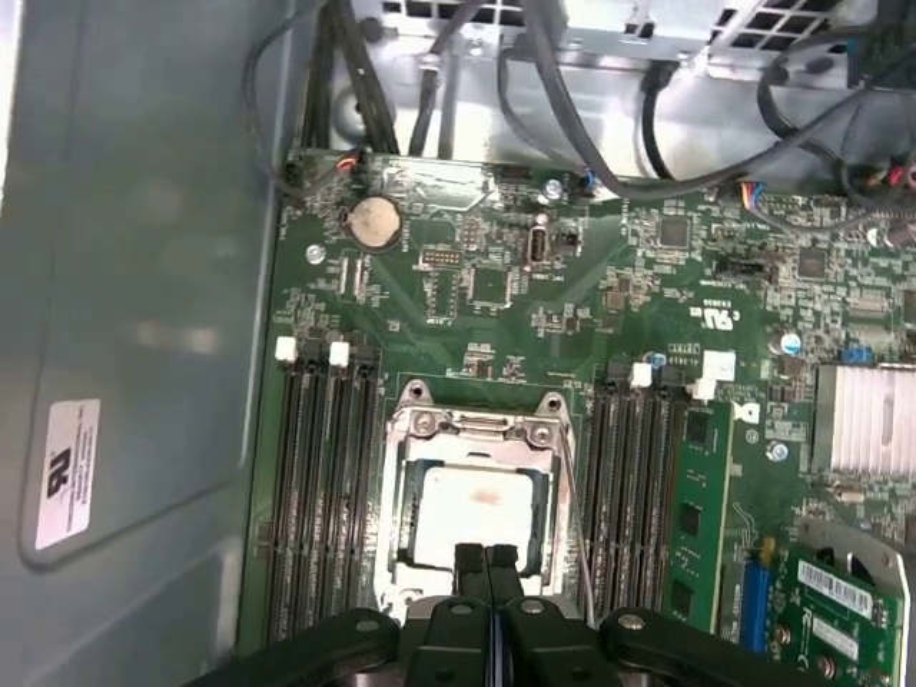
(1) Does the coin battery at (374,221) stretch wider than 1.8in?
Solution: No.
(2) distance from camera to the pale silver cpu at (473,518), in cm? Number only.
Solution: 22.0
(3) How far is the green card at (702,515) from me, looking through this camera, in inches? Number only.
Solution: 8.1
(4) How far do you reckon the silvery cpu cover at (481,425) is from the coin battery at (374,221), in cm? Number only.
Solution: 9.2
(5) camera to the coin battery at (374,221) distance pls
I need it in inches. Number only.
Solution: 8.9
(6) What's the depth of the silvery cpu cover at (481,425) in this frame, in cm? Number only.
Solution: 22.4
